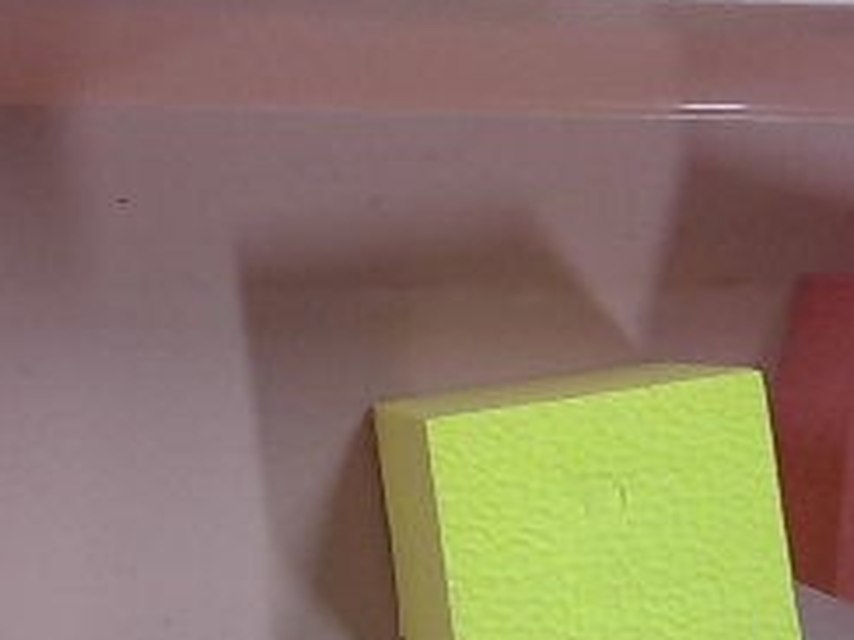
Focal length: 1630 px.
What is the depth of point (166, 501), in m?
0.329
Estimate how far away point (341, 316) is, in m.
0.338
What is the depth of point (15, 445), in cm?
32.4
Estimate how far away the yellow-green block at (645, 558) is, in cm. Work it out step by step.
Physical size ~ 7.3 cm
Opposite edges: (400, 596), (784, 538)
Apparent size = sqrt((784 - 400)**2 + (596 - 538)**2) = 388 px
Depth = focal length * physical size / apparent size = 1630 * 7.3 / 388 = 30.7 cm
